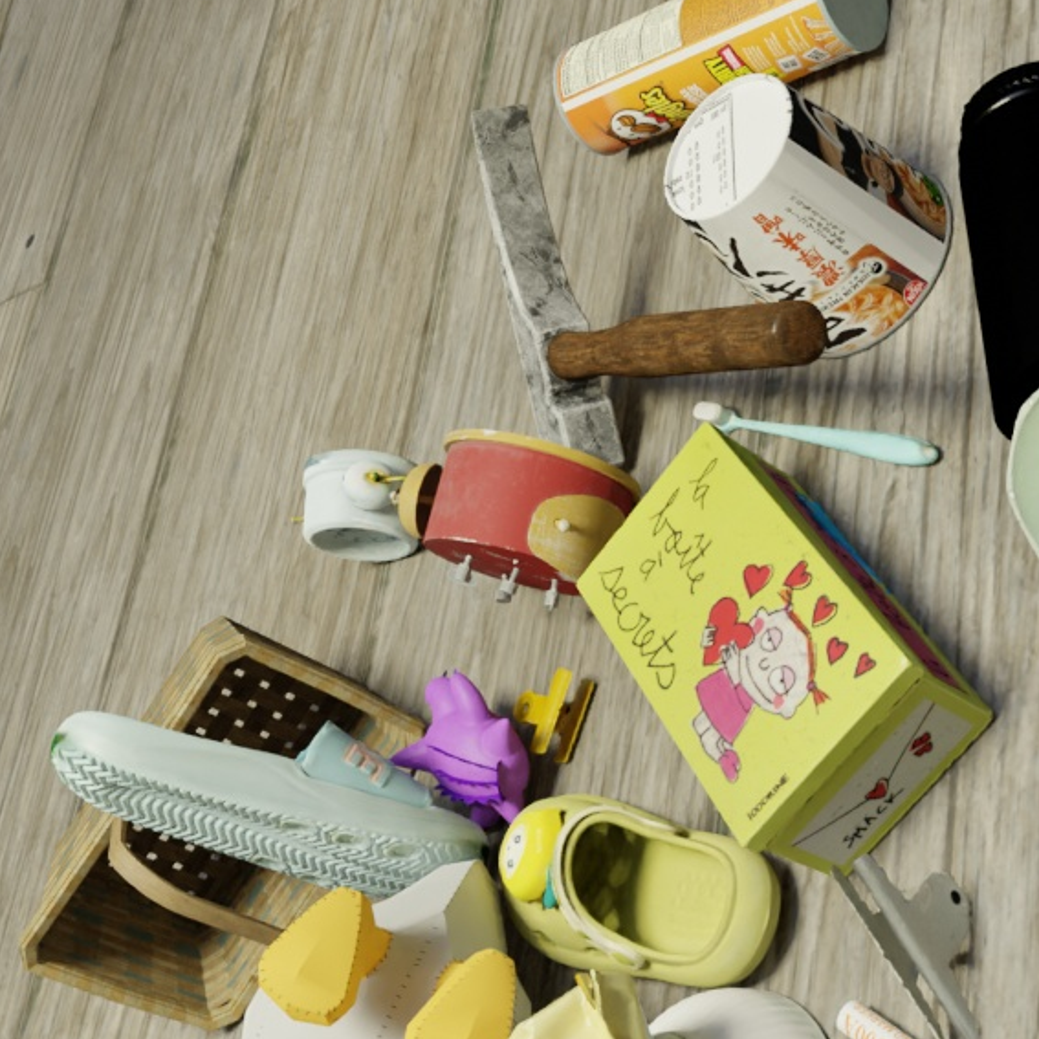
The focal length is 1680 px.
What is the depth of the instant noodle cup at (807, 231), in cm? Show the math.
Opposite edges: (695, 109), (921, 304)
Real span parallel to the image plane: about 16.3 cm
Apparent span = sqrt((921 - 695)^2 + (304 - 109)^2) = 298 px
Distance = focal length * real span / apparent span = 1680 * 16.3 / 298 = 91.9 cm
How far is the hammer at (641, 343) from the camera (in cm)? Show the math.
Opposite edges: (470, 120), (819, 357)
Real span parallel to the image plane: about 22.4 cm
Apparent span = sqrt((819 - 470)^2 + (357 - 120)^2) = 422 px
Distance = focal length * real span / apparent span = 1680 * 22.4 / 422 = 89.2 cm
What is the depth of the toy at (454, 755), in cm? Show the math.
Opposite edges: (424, 694), (530, 766)
Real span parallel to the image plane: about 7.4 cm
Apparent span = sqrt((530 - 424)^2 + (766 - 694)^2) = 128 px
Distance = focal length * real span / apparent span = 1680 * 7.4 / 128 = 97.1 cm
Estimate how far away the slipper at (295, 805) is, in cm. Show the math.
Opposite edges: (51, 758), (480, 855)
Real span parallel to the image plane: about 24.2 cm
Apparent span = sqrt((480 - 51)^2 + (855 - 758)^2) = 440 px
Distance = focal length * real span / apparent span = 1680 * 24.2 / 440 = 92.4 cm
